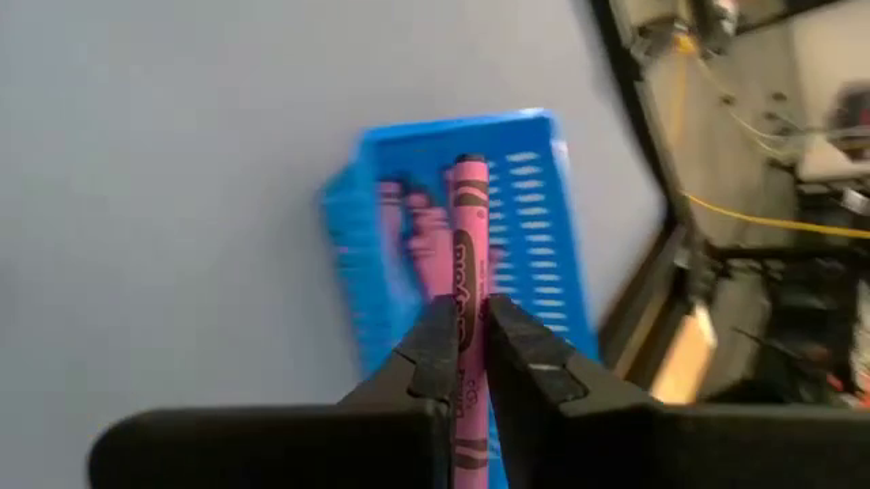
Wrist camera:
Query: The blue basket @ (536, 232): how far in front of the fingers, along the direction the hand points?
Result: 0.12 metres
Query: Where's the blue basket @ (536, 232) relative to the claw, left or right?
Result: right
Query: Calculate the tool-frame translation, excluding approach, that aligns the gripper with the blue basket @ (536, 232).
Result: right by 0.04 metres / down by 0.02 metres
